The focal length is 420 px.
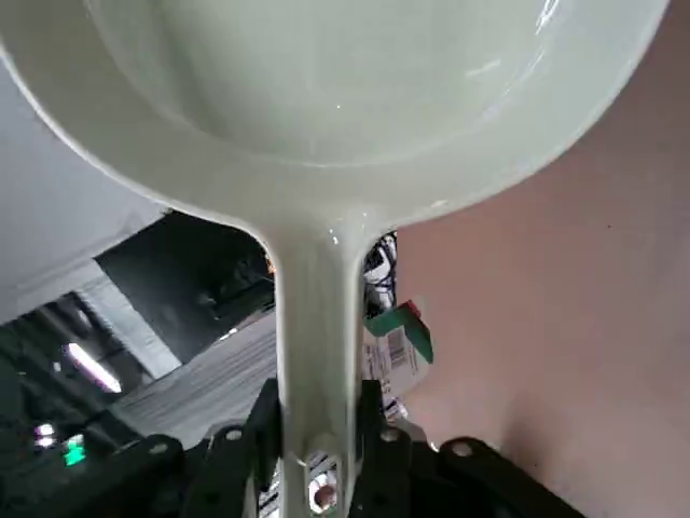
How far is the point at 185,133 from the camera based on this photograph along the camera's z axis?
17.3 cm

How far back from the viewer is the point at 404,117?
0.174m

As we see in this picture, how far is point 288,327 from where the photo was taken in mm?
138

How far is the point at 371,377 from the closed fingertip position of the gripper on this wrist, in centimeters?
57.1

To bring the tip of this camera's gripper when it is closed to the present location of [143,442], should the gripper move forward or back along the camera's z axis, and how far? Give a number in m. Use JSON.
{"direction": "back", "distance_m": 0.053}

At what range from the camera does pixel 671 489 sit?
1.600ft

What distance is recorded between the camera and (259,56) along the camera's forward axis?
0.172 metres

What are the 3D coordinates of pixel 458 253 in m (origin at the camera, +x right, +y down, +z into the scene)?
(0.164, -0.018, 0.613)

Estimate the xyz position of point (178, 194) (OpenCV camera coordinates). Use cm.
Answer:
(-5.8, -2.4, 14.4)

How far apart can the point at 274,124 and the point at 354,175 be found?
42 mm

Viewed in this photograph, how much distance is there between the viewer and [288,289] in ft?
0.455

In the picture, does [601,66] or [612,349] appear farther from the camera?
[612,349]

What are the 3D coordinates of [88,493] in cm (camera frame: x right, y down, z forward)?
(-5.4, 4.8, 8.7)

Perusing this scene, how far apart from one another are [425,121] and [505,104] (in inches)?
1.24

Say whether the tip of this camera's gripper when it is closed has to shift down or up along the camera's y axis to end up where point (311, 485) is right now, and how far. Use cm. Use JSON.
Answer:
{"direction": "down", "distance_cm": 2.5}

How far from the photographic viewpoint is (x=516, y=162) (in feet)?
0.460

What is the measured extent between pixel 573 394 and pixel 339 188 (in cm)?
53.3

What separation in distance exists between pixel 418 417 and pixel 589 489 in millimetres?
569

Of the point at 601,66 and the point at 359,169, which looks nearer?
the point at 601,66

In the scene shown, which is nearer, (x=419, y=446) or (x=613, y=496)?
(x=419, y=446)

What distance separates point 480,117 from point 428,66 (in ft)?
0.097

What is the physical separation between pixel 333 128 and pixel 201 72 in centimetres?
6.0

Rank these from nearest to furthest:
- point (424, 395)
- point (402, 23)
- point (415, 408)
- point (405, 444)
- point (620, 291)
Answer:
point (405, 444)
point (402, 23)
point (620, 291)
point (424, 395)
point (415, 408)

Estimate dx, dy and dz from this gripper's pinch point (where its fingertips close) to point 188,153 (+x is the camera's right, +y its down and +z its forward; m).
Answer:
(-0.055, -0.095, 0.009)

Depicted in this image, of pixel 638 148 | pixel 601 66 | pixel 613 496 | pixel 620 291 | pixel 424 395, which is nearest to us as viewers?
pixel 601 66

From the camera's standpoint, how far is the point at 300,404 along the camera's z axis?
139 millimetres

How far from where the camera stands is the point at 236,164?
6.77 inches
